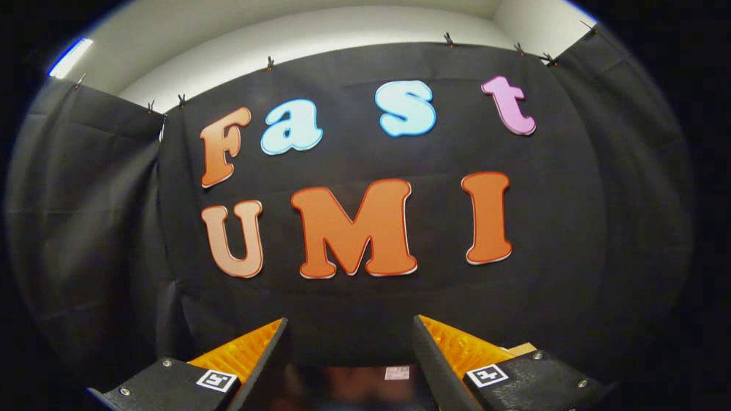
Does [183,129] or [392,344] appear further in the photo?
[183,129]

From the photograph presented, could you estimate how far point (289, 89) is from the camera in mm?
772

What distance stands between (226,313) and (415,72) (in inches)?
49.43

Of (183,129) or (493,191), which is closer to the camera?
(493,191)

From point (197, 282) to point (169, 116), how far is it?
1033mm

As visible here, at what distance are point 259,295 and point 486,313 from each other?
0.765 m

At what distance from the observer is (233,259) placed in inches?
29.76

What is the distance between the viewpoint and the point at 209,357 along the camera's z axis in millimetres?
72

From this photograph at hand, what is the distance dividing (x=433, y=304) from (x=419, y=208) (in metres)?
0.329

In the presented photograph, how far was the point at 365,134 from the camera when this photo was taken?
708 millimetres

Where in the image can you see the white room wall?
(325, 30)

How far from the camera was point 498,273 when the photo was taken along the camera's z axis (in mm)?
614

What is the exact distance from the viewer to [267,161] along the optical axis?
2.485ft

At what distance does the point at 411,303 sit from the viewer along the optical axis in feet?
2.122

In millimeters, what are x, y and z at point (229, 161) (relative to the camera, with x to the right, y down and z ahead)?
(-505, -202, 789)

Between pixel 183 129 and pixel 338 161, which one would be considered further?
pixel 183 129

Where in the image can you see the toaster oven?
(351, 406)

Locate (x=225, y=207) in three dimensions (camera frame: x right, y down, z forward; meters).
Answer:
(-0.512, 0.000, 0.775)

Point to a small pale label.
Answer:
(396, 372)

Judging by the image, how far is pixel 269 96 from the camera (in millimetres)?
784
